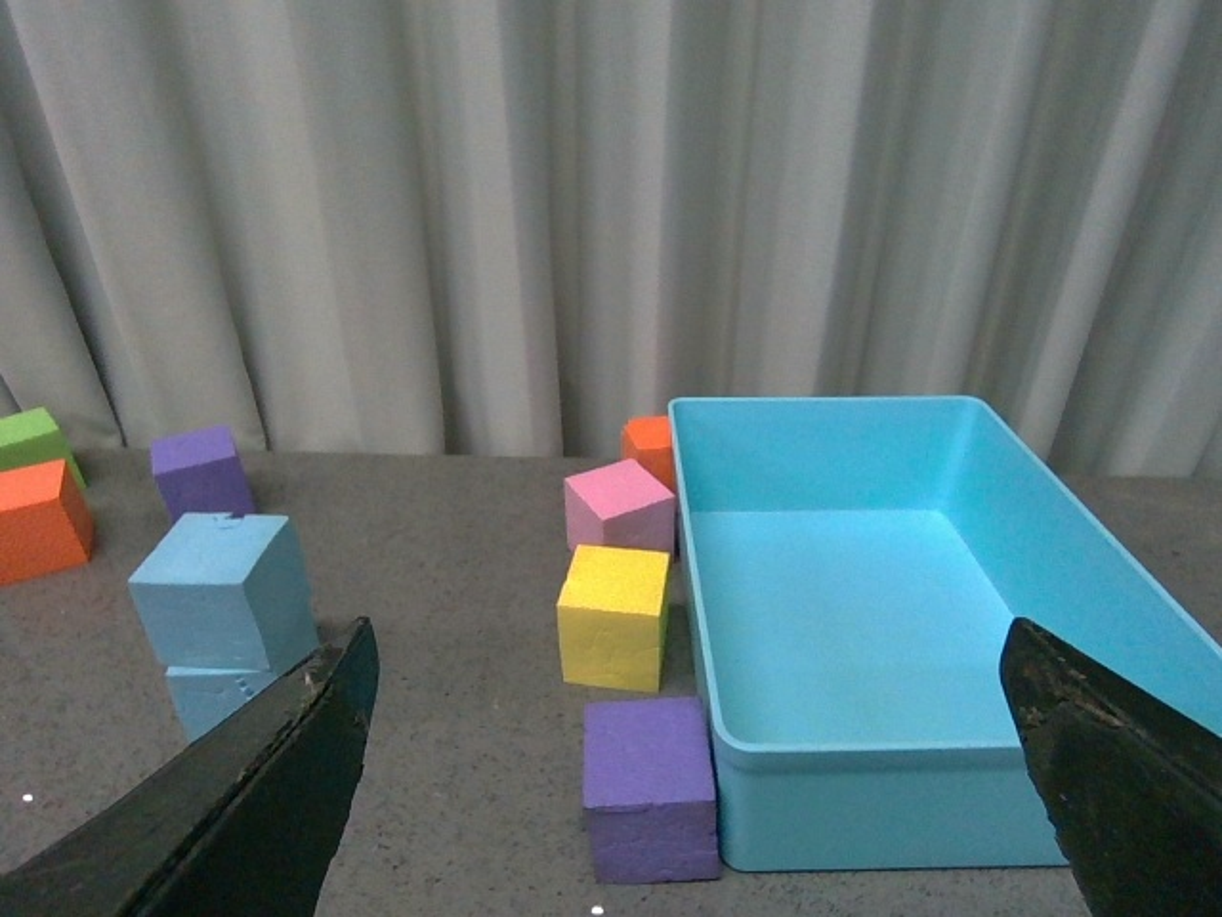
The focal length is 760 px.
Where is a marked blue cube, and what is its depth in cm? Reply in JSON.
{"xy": [218, 591], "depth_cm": 37.3}
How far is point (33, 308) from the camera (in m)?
0.656
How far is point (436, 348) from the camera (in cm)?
69.2
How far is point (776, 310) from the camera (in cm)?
66.7
